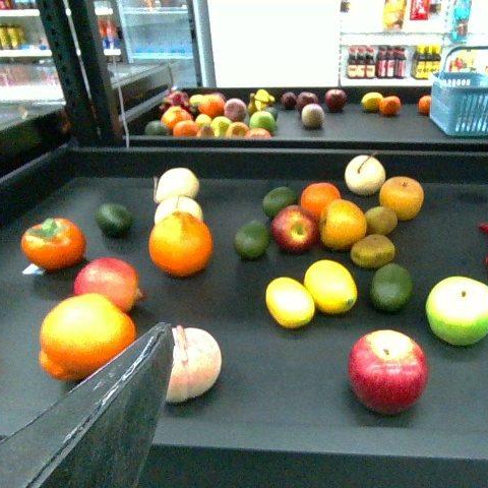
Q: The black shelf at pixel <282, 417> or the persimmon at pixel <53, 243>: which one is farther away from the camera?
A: The persimmon lies farther out.
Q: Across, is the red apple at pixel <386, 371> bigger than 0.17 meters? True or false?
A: False.
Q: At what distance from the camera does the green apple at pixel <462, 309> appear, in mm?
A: It's roughly 501 millimeters from the lens.
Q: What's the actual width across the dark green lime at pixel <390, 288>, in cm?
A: roughly 5.9 centimeters
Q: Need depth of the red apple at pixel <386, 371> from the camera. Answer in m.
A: 0.406 meters.
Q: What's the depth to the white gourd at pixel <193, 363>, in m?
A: The camera is 0.423 meters from the white gourd at pixel <193, 363>.
